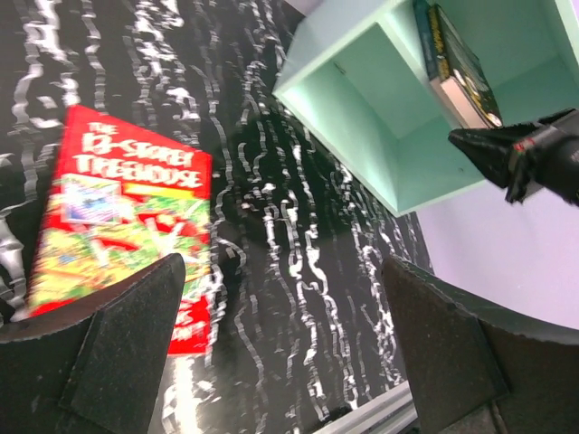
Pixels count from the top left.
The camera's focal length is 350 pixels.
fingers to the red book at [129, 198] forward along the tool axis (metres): 0.121
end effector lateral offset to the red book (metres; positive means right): -0.133
